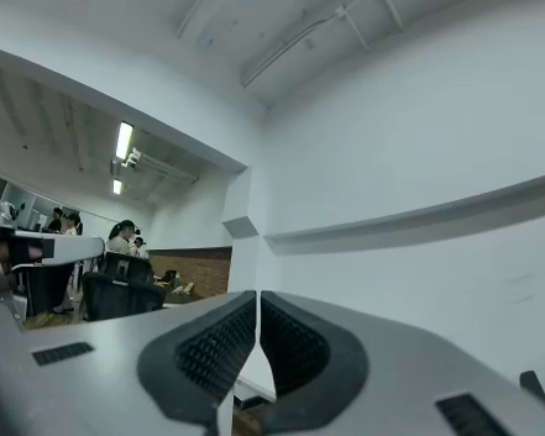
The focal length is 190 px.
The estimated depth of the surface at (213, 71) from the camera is 5.3ft.
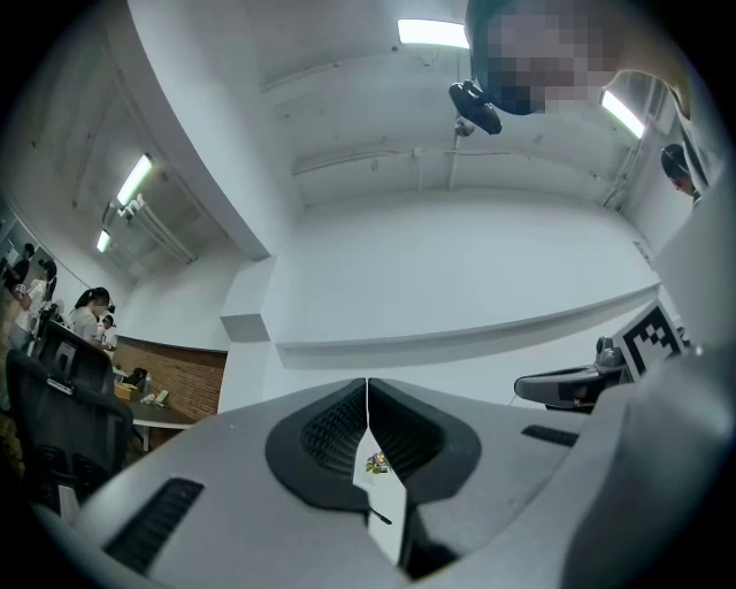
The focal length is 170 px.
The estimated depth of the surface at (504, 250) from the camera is 3.9ft.
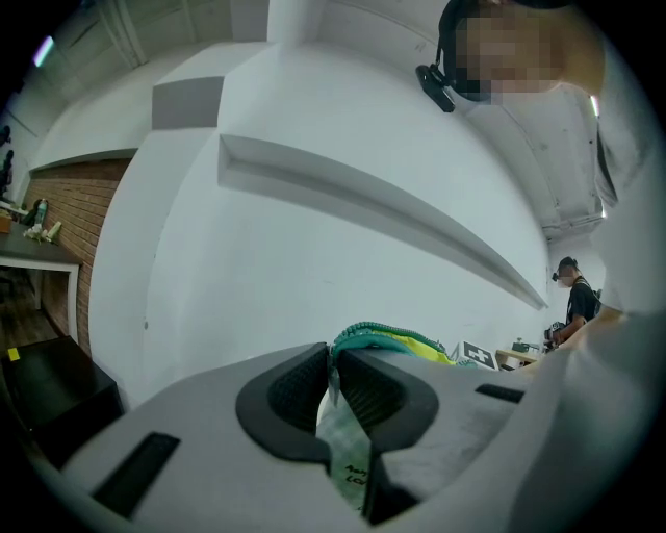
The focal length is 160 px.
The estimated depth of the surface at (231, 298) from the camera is 1.8ft.
